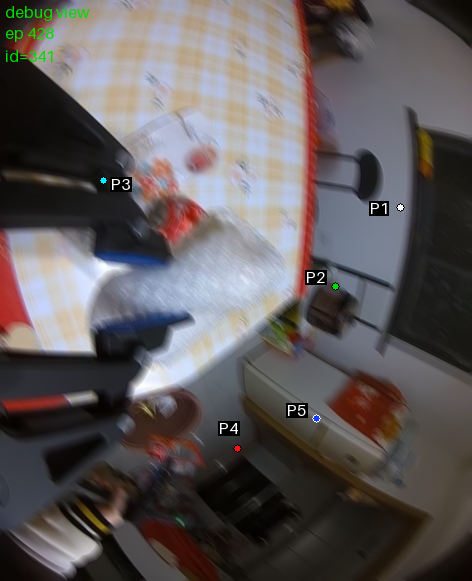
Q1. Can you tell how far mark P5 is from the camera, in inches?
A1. about 49.6 inches

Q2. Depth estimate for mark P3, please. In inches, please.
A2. about 2.4 inches

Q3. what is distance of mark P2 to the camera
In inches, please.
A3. about 59.2 inches

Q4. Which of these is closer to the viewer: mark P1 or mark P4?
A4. mark P1

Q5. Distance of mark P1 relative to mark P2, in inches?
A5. about 29.0 inches

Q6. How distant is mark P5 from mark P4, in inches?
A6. about 74.7 inches

